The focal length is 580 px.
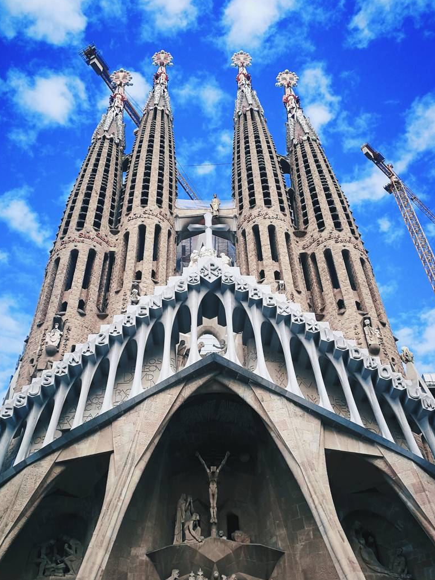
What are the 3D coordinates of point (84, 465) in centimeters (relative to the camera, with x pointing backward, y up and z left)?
(-1439, -440, 335)

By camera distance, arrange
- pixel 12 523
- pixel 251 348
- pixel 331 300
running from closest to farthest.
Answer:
pixel 12 523 < pixel 251 348 < pixel 331 300

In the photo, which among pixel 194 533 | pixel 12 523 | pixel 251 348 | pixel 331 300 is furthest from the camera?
pixel 331 300

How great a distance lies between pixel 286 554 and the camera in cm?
1481

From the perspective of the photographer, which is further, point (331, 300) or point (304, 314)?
point (331, 300)

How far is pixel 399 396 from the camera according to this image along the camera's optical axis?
53.8 ft

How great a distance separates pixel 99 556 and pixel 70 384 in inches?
214

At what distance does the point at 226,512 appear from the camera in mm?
16448

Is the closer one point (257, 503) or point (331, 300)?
point (257, 503)

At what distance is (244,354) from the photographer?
1936 centimetres

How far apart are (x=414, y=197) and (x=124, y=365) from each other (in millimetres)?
39933

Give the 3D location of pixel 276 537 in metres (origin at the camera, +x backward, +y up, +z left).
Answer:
(-15.28, -6.58, -1.56)

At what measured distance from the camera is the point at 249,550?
14.8 metres

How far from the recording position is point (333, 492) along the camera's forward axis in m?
15.4

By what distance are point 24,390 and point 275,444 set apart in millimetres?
7114

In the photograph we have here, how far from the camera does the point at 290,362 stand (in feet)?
53.1

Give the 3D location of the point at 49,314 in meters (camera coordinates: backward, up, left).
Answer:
(-21.62, -0.92, 6.31)

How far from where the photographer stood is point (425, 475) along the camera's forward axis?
13.9 meters

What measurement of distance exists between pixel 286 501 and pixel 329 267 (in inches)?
476

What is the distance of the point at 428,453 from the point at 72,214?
714 inches

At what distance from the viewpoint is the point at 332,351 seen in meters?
16.7

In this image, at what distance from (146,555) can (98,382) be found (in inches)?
196

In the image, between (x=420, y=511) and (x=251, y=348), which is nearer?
(x=420, y=511)
